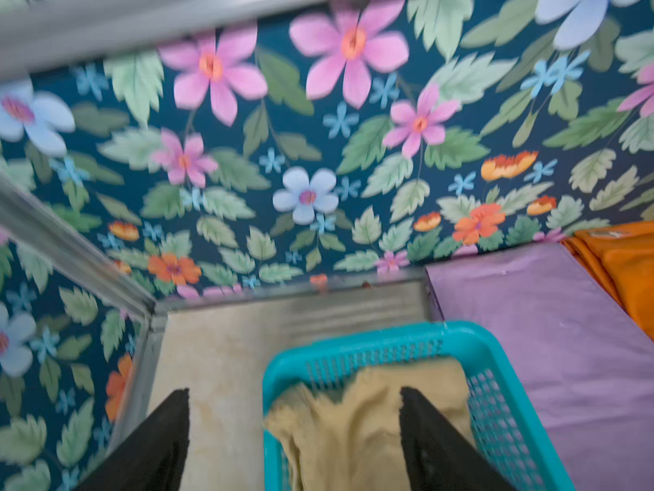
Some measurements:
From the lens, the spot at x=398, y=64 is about 262 millimeters away.
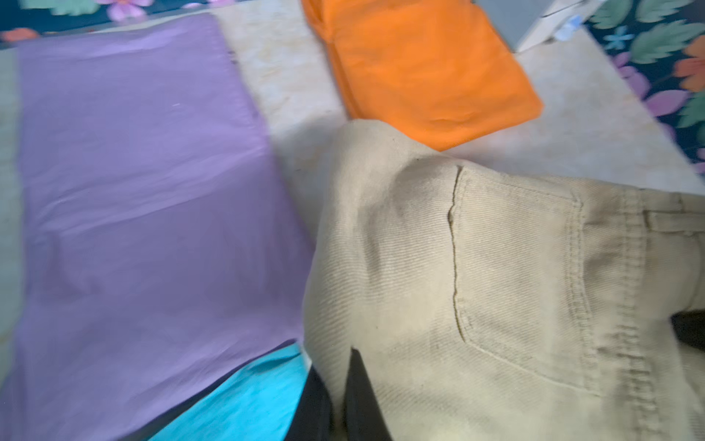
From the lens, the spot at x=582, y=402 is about 149 millimeters away.
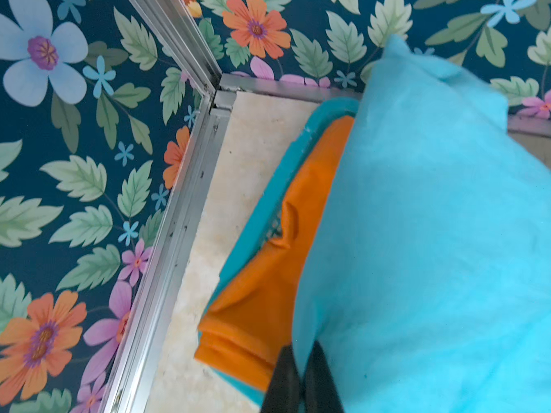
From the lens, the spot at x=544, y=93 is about 289 millimeters away.
